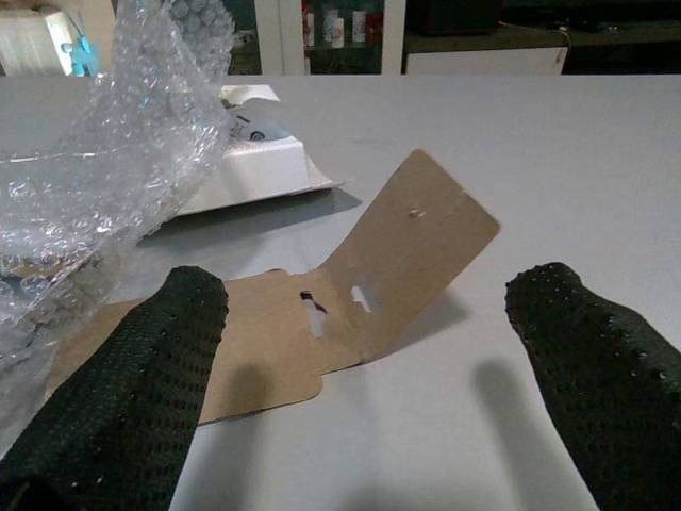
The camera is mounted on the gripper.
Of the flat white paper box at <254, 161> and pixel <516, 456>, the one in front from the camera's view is pixel <516, 456>.
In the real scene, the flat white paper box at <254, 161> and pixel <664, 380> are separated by 17.6 centimeters, point to point.
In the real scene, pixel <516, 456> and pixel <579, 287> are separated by 5.1 centimeters, point to point.
